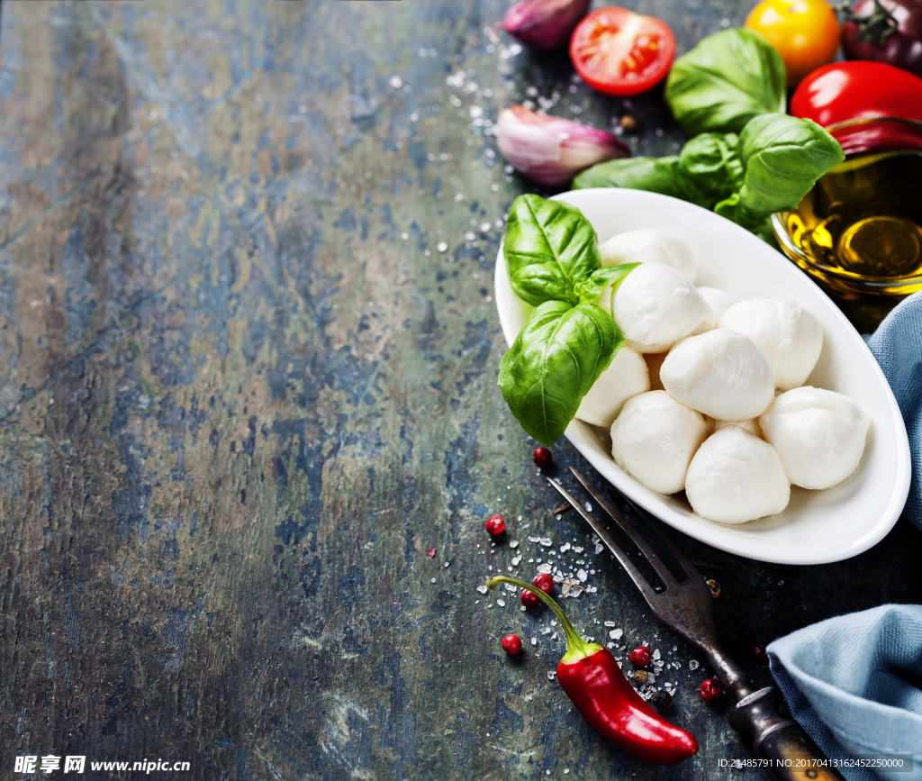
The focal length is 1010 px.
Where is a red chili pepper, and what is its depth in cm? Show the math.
Position in the image: (610, 695)
Edges: (498, 576), (673, 764)
Apparent span = sqrt((673 - 498)^2 + (764 - 576)^2) = 257 px
True span: about 7.6 cm
Distance from the camera = focal length * true span / apparent span = 1010 * 7.6 / 257 = 29.9 cm
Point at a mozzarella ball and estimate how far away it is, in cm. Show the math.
Position in the image: (719, 376)
Edges: (664, 360), (773, 391)
Apparent span = sqrt((773 - 664)^2 + (391 - 360)^2) = 113 px
True span: about 3.2 cm
Distance from the camera = focal length * true span / apparent span = 1010 * 3.2 / 113 = 28.6 cm
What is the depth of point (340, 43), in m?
0.41
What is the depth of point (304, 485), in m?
0.34
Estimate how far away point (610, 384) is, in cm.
29.5
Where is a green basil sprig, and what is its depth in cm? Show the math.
Position in the image: (734, 168)
Edges: (573, 186), (843, 158)
Apparent span = sqrt((843 - 573)^2 + (186 - 158)^2) = 271 px
True span: about 8.8 cm
Distance from the camera = focal length * true span / apparent span = 1010 * 8.8 / 271 = 32.8 cm
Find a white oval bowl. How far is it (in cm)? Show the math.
Position in the image: (837, 368)
Edges: (605, 188), (871, 546)
Apparent span = sqrt((871 - 605)^2 + (546 - 188)^2) = 446 px
True span: about 13.2 cm
Distance from the camera = focal length * true span / apparent span = 1010 * 13.2 / 446 = 29.9 cm
